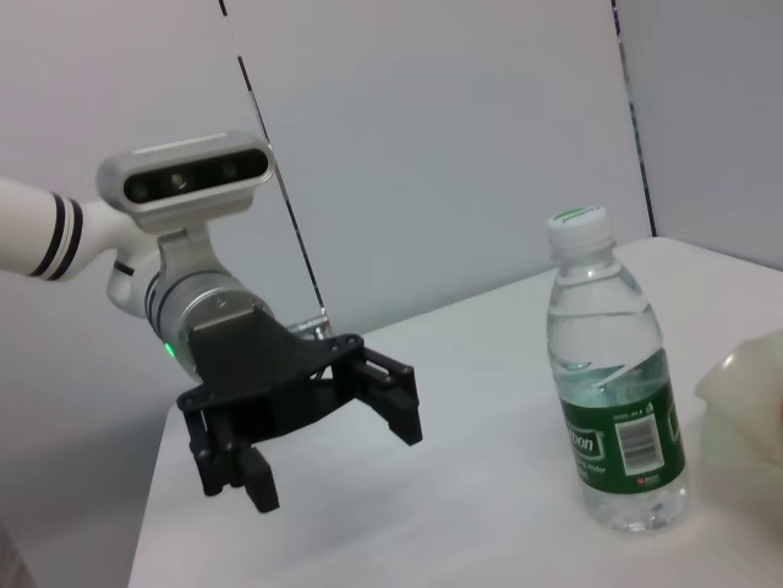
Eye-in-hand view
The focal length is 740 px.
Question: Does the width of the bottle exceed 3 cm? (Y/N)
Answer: Y

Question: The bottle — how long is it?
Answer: That's around 18 cm.

